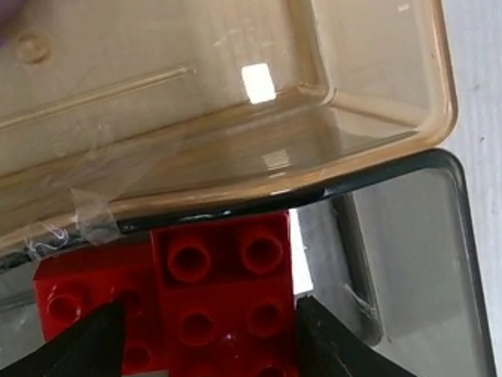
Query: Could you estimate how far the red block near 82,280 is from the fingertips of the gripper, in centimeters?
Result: 3.3 centimetres
